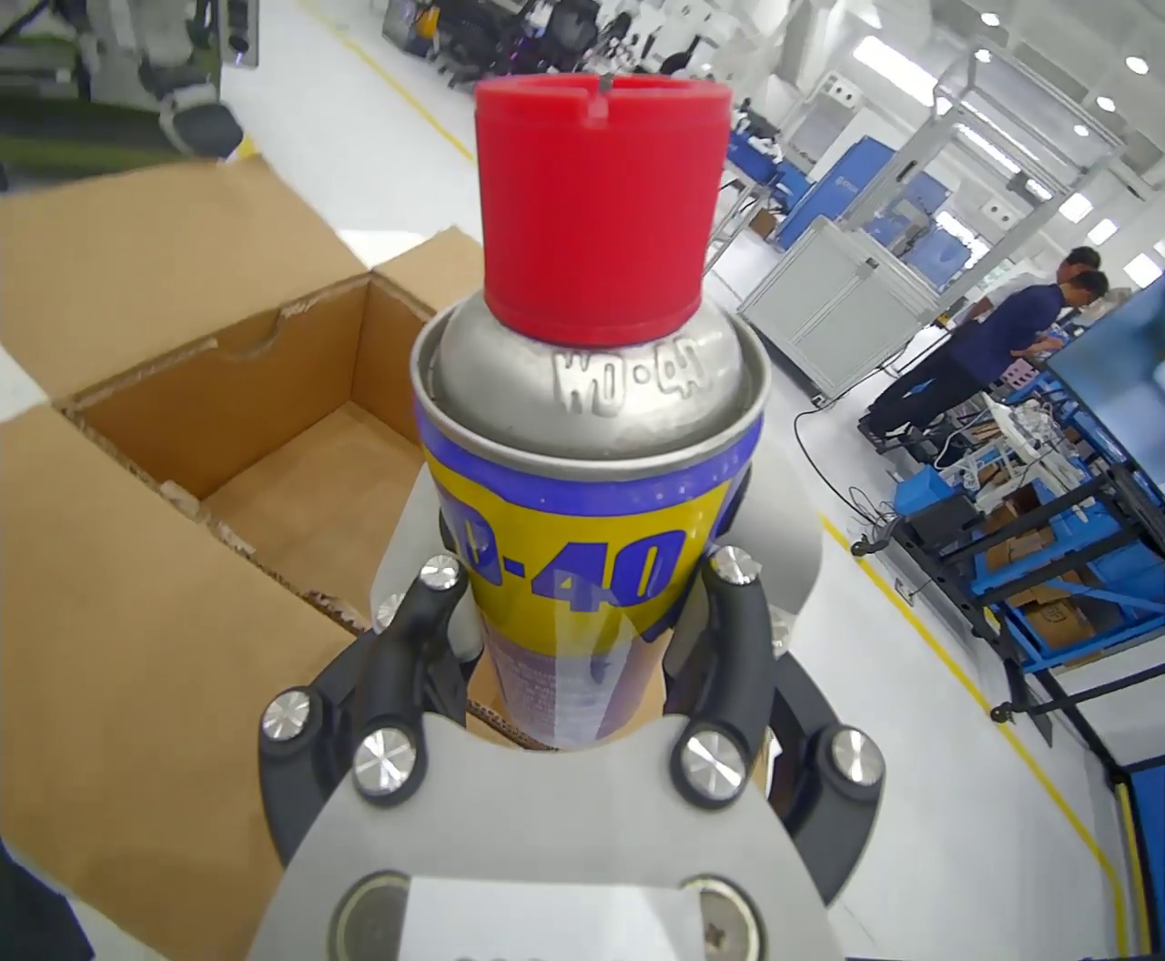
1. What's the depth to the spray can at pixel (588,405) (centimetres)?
6.3 cm or so.
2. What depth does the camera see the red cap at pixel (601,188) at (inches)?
I'd say 2.0 in.
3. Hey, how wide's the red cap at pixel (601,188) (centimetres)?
About 3.2 cm.
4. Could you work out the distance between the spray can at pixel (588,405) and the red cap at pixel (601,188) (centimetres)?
I get 2.7 cm.
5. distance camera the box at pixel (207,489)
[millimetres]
It's about 348 mm away.
